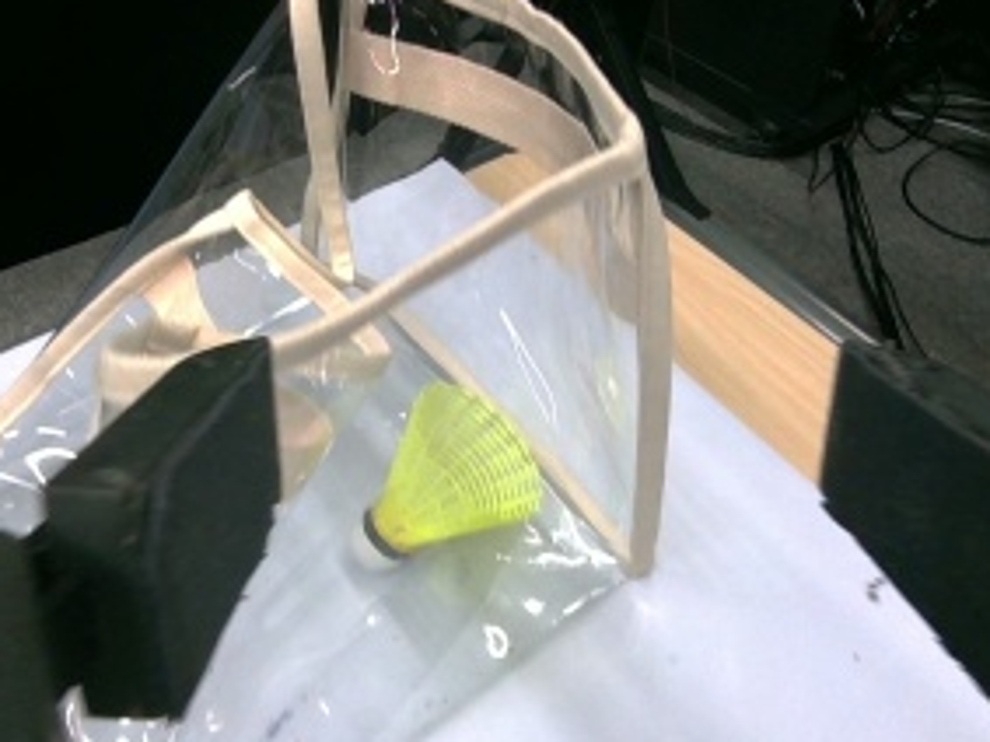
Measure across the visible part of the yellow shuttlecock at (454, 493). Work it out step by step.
Physical size ≈ 5.2 cm
Endpoints: (394, 467), (515, 521)
Size in the image = sqrt((515 - 394)^2 + (521 - 467)^2) = 133 px
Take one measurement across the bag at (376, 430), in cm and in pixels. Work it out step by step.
Physical size ≈ 24.5 cm
Endpoints: (123, 245), (601, 594)
Size in the image = sqrt((601 - 123)^2 + (594 - 245)^2) = 592 px
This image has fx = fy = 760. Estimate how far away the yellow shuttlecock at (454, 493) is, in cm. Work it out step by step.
Distance = focal length * physical size / size in the image = 760 * 5.2 / 133 = 29.7 cm
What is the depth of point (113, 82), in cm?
111.7
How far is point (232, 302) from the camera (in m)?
0.303
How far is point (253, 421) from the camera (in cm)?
8.5
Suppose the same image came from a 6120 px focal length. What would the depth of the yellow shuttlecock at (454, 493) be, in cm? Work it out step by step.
Distance = focal length * physical size / size in the image = 6120 * 5.2 / 133 = 239.3 cm
